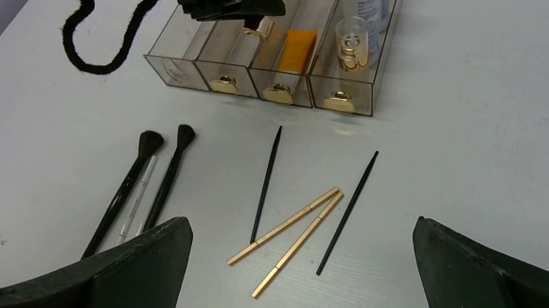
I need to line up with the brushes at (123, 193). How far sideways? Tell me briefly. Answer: About 23.0 cm left.
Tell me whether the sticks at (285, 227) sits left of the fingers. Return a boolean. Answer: true
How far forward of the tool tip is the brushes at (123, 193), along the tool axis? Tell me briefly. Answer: The brushes at (123, 193): 21.2 cm.
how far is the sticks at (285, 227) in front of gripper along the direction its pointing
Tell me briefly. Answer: 15.2 cm from the fingertips.
